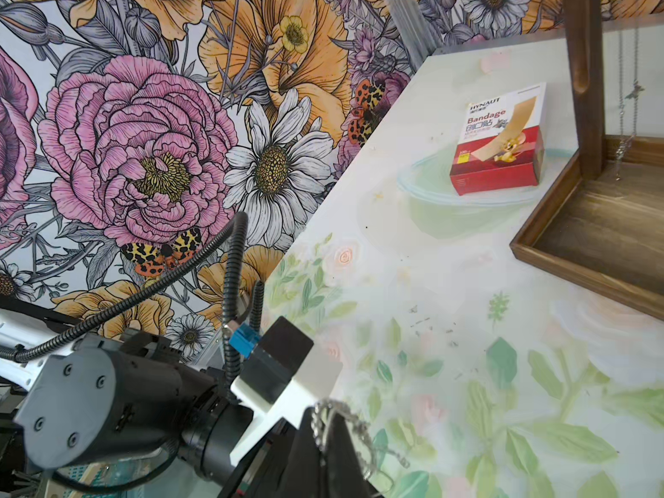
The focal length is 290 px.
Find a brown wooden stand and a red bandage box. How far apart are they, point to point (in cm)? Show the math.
Brown wooden stand: at (639, 236), depth ≈ 28.7 cm
Red bandage box: at (500, 147), depth ≈ 38.6 cm
Offset across the image ≈ 14.1 cm
Depth offset = 38.6 - 28.7 = 9.9 cm
Distance = sqrt(offset across the image^2 + depth offset^2) = sqrt(14.1^2 + 9.9^2) = 17.2 cm
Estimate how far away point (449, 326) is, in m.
0.374
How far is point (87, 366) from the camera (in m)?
0.171
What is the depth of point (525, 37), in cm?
50.1
